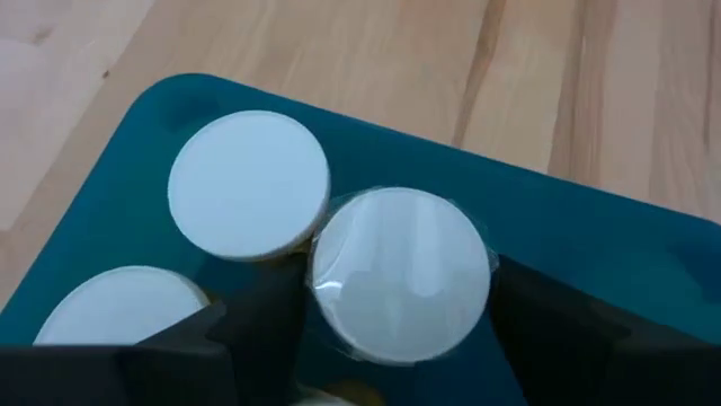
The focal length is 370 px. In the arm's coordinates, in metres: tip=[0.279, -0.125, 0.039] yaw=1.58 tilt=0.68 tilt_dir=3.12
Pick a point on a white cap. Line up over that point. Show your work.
White cap: at (249, 185)
Going straight down, the gripper lands at: (397, 270)
Error right in the picture ≈ -0.042 m
Error up in the picture ≈ 0.020 m
Picture right, in the arm's axes = (cos(yaw), sin(yaw)) = (cos(1.58), sin(1.58)) = (-0.009, 1.000)
Picture up, in the arm's axes = (-sin(yaw), cos(yaw)) = (-1.000, -0.009)
Move = error right · picture right + error up · picture up = -0.042 · (-0.009, 1.000) + 0.020 · (-1.000, -0.009) = (-0.020, -0.042) m
New position = tip + move = (0.279, -0.125) + (-0.020, -0.042) = (0.259, -0.167) m
Length of the move = √((-0.020)² + (-0.042)²) = 0.047 m
Lined up before the move (within 0.02 m)? 0.047 ≥ 0.02, so no
